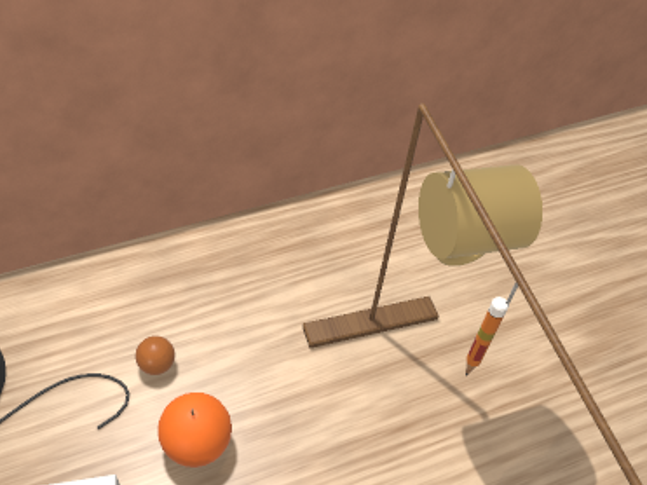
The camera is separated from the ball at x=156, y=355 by 774 millimeters.
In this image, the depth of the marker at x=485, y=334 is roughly 548 millimeters.
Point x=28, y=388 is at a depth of 782 millimeters.
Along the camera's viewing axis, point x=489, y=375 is 836 millimeters out.
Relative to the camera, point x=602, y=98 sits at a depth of 1205 millimeters.
